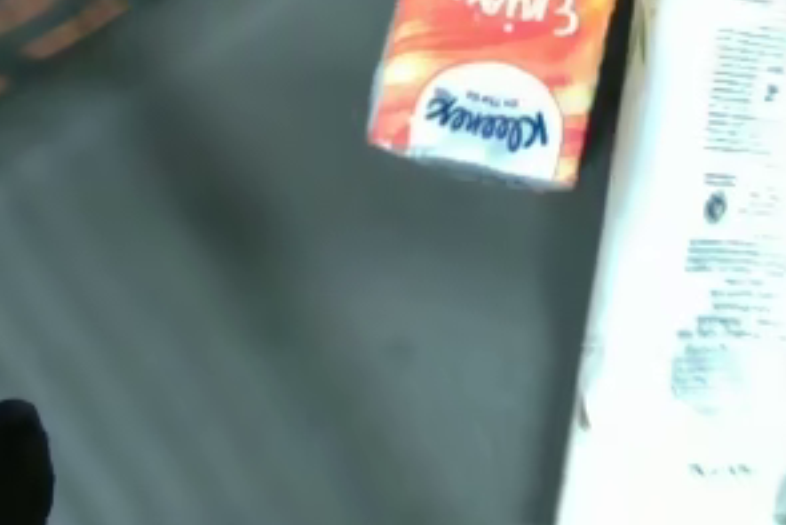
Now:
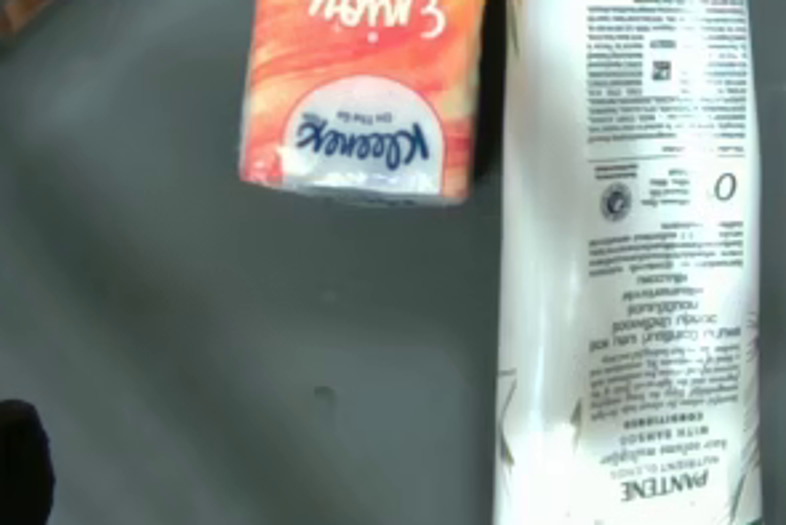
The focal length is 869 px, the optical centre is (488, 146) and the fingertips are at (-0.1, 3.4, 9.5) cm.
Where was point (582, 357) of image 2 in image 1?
[668, 344]
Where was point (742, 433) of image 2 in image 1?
out of view
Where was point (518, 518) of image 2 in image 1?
[588, 482]
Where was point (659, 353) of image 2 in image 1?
[734, 349]
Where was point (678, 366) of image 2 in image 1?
[749, 364]
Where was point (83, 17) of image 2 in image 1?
out of view
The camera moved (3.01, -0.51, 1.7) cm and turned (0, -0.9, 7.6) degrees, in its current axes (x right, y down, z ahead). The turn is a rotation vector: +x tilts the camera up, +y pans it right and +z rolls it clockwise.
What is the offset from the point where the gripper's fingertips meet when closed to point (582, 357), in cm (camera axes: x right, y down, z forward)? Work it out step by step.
Same point in image 1: (668, 344)
Lens distortion: small
Without the rotation = (668, 344) rotated by (0, 0.9, -7.6) degrees = (707, 318)
Disparity in x = 707 - 582 = 125 px
Pixels from centre = 707 - 488 = 219 px
Depth = (focal length * move right - pixels from centre * move ahead) / disparity = (869 * 3.01 - 219 * 1.7) / 125 = (2615.69 - 372.3) / 125 = 2243.39 / 125 = 17.9 cm
Right of the camera = (x - centre x) * depth / focal length = (582 - 488) * 17.9 / 869 = 1.9 cm
Down from the camera = (y - centre y) * depth / focal length = (357 - 146) * 17.9 / 869 = 4.3 cm
Offset = (right, down, depth) - fingertips = (1.9, 4.3, 17.9) - (-0.1, 3.4, 9.5) = (2.0, 0.9, 8.4) cm
Between the fingers? no
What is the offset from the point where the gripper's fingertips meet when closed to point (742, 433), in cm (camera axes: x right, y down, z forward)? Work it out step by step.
Same point in image 1: out of view, so can't triangulate
Estimated depth ≈ 19.1 cm
Right of the camera = (x - centre x) * depth / focal length = (742 - 488) * 19.1 / 869 = 5.6 cm
Down from the camera = (y - centre y) * depth / focal length = (433 - 146) * 19.1 / 869 = 6.3 cm
Offset = (right, down, depth) - fingertips = (5.6, 6.3, 19.1) - (-0.1, 3.4, 9.5) = (5.7, 2.9, 9.6) cm
Between the fingers? no
